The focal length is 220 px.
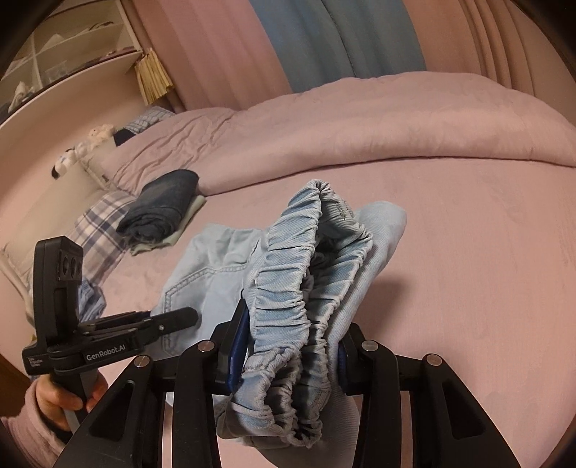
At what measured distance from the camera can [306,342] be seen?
0.080m

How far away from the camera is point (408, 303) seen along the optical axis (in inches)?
7.47

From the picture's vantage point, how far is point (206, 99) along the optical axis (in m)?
1.179

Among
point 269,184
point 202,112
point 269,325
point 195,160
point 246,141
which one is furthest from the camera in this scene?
point 202,112

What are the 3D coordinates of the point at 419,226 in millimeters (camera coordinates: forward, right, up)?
(252, 171, 23)

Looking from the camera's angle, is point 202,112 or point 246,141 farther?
point 202,112

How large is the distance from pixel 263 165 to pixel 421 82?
2.318 ft

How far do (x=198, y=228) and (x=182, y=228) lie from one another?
5.9 cm

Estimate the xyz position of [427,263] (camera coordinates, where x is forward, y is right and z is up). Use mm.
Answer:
(212, 154, -21)

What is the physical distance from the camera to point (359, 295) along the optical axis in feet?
0.320

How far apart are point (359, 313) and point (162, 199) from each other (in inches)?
20.19

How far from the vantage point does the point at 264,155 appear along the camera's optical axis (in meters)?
0.490

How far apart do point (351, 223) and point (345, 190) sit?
294 millimetres

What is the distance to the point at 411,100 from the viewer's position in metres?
0.422

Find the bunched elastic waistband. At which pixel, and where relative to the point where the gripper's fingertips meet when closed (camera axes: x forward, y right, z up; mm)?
(295,288), offset (-45, 2, 20)

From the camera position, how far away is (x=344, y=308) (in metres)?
0.093

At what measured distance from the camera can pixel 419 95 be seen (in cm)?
44.8

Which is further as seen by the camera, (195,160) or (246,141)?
(195,160)

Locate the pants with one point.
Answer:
(202,274)
